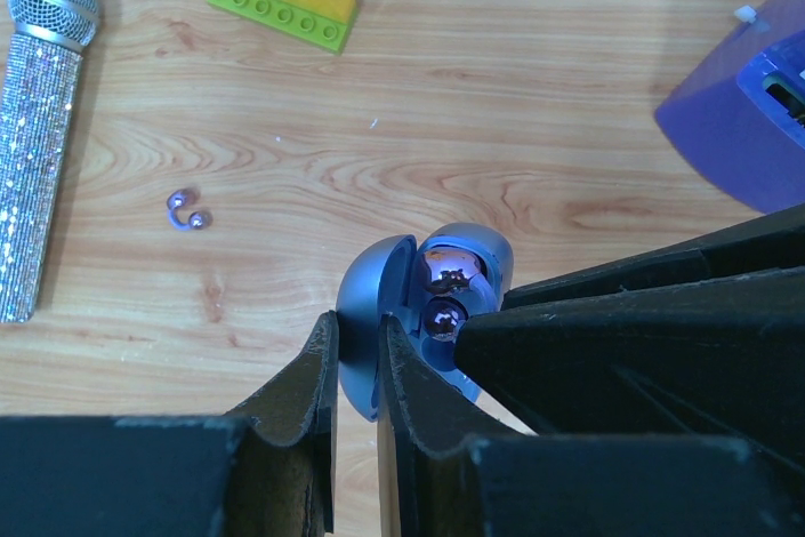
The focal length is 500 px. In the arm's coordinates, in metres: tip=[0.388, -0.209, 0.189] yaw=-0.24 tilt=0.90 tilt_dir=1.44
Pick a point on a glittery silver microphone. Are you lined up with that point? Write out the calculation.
Glittery silver microphone: pixel (51, 77)
Spot straight below the gripper: (394, 297)
Gap right in the picture ≈ -0.218 m
Gap up in the picture ≈ 0.136 m
Picture right, in the arm's axes = (cos(yaw), sin(yaw)) = (cos(-0.24), sin(-0.24)) = (0.971, -0.238)
Picture up, in the arm's axes = (-sin(yaw), cos(yaw)) = (0.238, 0.971)
Move = gap right · picture right + gap up · picture up = -0.218 · (0.971, -0.238) + 0.136 · (0.238, 0.971) = (-0.179, 0.184) m
New position = tip + move = (0.388, -0.209) + (-0.179, 0.184) = (0.209, -0.025) m
Distance to move = √((-0.179)² + 0.184²) = 0.257 m
Lined up (within 0.02 m)? 0.257 ≥ 0.02, so no
